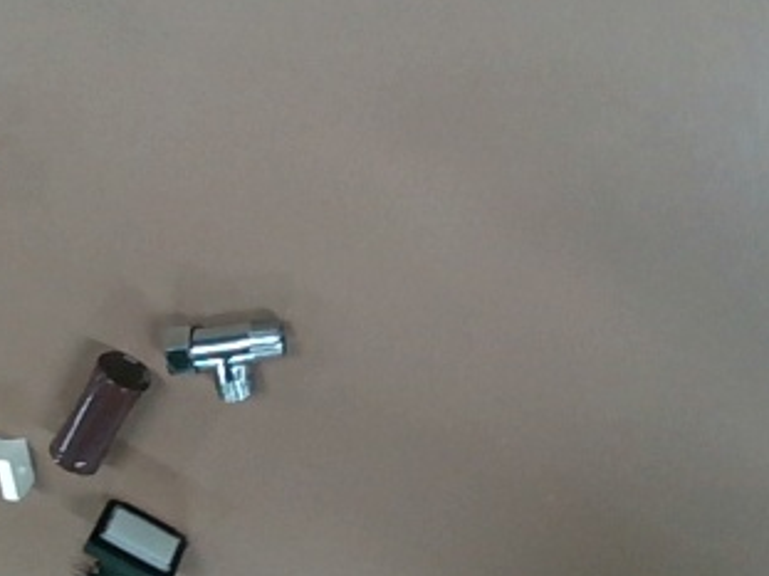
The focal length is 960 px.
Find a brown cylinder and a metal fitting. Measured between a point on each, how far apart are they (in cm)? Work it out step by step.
Brown cylinder: at (117, 381), depth: about 47.5 cm
Metal fitting: at (228, 349), depth: about 46.7 cm
Gap in the image plane: about 5.8 cm
Depth gap = 47.5 - 46.7 = 0.8 cm
Distance = sqrt(gap in the image plane^2 + depth gap^2) = sqrt(5.8^2 + 0.8^2) = 5.9 cm
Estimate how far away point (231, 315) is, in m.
0.481
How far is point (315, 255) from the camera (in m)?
0.465
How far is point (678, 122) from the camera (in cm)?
42.8
